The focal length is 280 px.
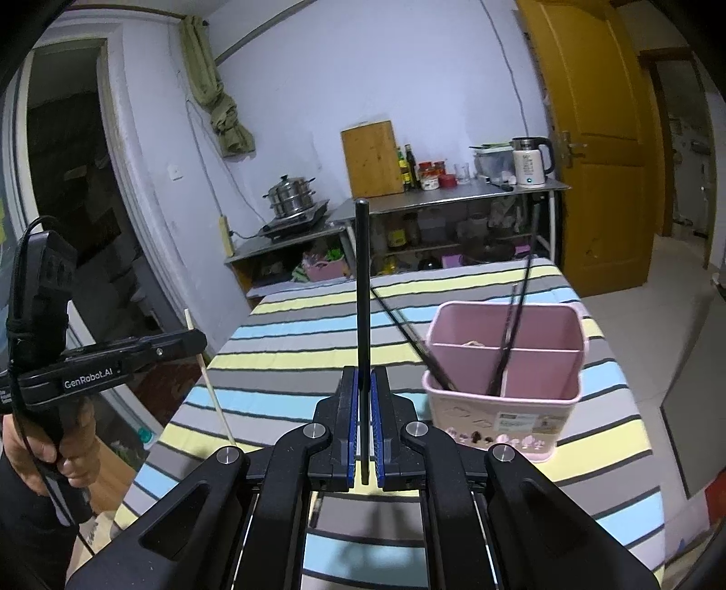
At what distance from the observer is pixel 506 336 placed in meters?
0.255

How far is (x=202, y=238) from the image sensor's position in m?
1.294

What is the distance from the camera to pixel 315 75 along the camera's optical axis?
1.247 m

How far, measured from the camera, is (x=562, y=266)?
49.56 inches

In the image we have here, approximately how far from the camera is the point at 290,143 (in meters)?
1.508

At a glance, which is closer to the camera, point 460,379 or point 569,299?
point 460,379

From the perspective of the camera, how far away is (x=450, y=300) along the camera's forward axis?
1.728ft

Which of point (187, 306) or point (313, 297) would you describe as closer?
point (313, 297)

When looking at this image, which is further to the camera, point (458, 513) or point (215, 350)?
point (215, 350)

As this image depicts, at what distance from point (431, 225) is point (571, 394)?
1.446 m

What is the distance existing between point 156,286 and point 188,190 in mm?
814

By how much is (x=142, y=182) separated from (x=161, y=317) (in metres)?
1.216

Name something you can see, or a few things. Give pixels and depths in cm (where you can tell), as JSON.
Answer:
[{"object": "wooden chopstick", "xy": [213, 391]}, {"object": "pink divided holder", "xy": [504, 400], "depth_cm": 19.7}, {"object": "black chopstick", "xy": [362, 291]}]

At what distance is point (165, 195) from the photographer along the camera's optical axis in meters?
1.057

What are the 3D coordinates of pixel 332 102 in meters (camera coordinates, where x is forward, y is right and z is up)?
(1.339, -0.164, 1.192)

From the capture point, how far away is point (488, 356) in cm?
23.9

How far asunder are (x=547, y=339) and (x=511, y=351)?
6.4cm

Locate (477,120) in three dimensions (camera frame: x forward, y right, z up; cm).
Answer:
(124.9, 66.8, 105.0)
